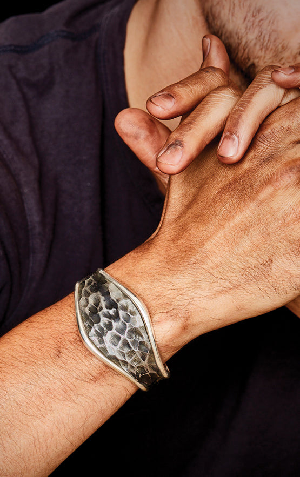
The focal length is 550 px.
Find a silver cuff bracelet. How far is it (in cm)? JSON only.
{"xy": [118, 329], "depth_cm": 27.2}
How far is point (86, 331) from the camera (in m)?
0.274
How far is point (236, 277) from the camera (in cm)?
28.7
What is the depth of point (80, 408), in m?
0.274
